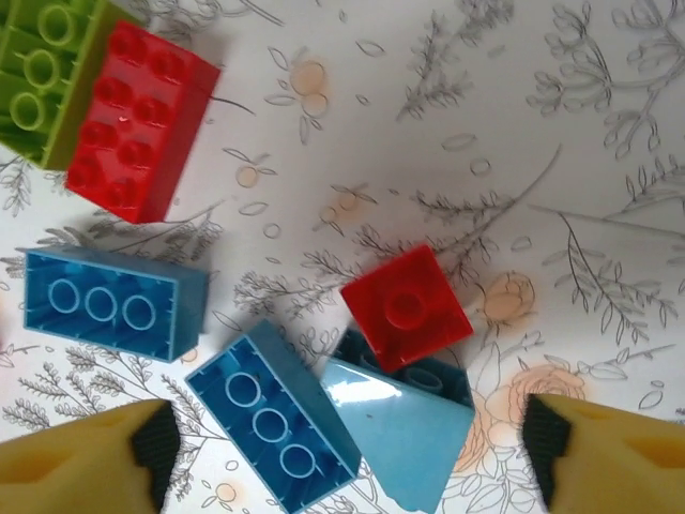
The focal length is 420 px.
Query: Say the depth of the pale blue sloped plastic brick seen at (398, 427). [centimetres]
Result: 12.9 cm
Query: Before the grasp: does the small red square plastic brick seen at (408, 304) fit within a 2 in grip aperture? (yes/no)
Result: yes
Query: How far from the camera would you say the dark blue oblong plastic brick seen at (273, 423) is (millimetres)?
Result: 152 mm
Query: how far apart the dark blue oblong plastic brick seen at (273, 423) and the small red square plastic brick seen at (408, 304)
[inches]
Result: 2.7 in
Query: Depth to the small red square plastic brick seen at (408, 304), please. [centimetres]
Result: 13.3 cm
